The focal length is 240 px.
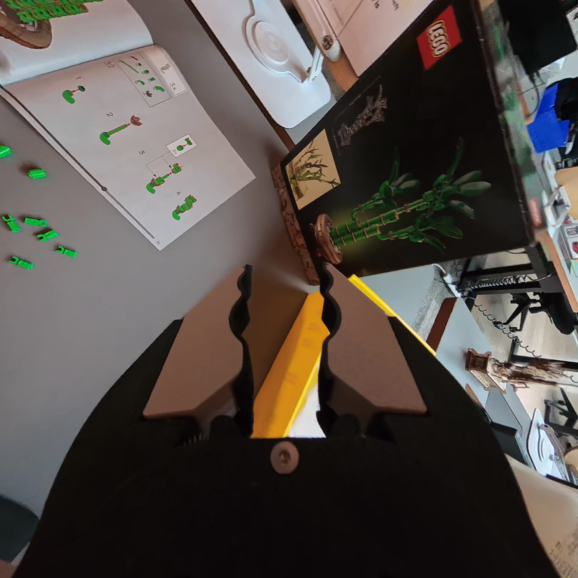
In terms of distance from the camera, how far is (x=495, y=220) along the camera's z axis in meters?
0.19

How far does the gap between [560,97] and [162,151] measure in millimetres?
2315

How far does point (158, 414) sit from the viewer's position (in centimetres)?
6.2

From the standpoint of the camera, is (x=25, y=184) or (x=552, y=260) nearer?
(x=25, y=184)

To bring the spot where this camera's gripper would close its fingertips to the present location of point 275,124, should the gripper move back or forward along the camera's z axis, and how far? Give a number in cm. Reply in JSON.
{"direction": "forward", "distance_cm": 23.8}

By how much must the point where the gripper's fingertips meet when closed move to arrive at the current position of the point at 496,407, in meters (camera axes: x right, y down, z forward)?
(0.575, 0.340, 0.517)

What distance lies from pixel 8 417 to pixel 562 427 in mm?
4627

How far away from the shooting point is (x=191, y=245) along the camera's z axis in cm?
30.3

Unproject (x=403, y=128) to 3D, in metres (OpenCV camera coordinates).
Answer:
(0.102, -0.143, 0.215)

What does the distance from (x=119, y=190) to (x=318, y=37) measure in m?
0.27

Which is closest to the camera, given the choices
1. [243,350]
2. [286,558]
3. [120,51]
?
[286,558]

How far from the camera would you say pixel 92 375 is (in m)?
0.24

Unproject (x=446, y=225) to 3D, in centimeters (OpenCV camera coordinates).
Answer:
(14.0, -5.7, 21.5)

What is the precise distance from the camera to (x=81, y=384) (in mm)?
236

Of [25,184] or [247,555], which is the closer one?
[247,555]

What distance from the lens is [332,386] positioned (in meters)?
0.07

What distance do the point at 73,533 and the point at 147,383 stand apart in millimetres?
31

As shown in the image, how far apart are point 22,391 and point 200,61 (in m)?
0.43

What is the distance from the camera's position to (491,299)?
245.3cm

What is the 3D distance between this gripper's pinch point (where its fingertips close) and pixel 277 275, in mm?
213

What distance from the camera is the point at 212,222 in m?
0.32

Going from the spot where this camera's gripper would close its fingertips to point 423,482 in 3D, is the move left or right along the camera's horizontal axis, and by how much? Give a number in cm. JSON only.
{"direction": "right", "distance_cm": 2.7}

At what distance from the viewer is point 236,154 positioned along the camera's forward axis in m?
0.35

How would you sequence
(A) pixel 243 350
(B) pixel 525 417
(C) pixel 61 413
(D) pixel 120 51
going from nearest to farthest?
(A) pixel 243 350, (C) pixel 61 413, (D) pixel 120 51, (B) pixel 525 417

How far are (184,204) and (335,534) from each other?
33.1cm

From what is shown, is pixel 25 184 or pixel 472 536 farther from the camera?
pixel 25 184

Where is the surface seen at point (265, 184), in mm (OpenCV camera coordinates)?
(-35, -159, 368)
